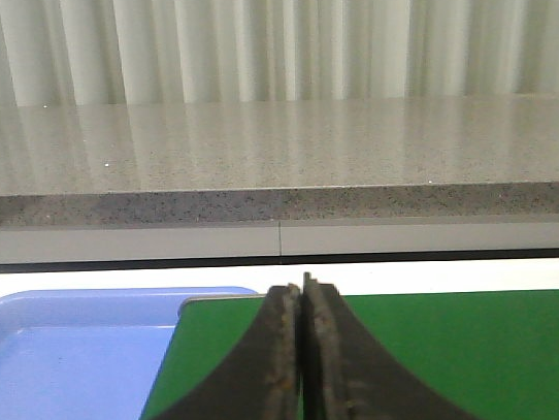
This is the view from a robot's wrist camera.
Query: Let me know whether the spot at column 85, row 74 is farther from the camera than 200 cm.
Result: no
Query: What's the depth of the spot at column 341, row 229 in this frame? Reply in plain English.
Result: The camera sees the spot at column 341, row 229 at a depth of 57.9 cm.
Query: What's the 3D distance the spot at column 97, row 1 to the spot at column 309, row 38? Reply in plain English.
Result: Measured point to point, the spot at column 97, row 1 and the spot at column 309, row 38 are 43.7 cm apart.
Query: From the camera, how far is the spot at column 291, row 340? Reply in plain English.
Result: Relative to the camera, the spot at column 291, row 340 sits at a depth of 9.5 cm.
